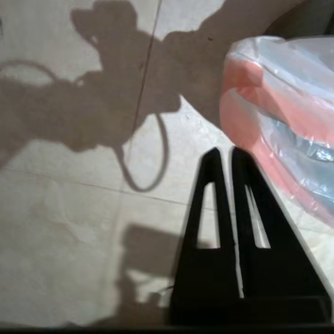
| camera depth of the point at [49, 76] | 0.431 m |
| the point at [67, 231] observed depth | 0.510 m |
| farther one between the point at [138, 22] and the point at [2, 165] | the point at [2, 165] |
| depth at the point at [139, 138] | 0.458 m |
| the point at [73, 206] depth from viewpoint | 0.495 m |
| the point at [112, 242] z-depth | 0.517 m |
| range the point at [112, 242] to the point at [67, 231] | 0.074 m |
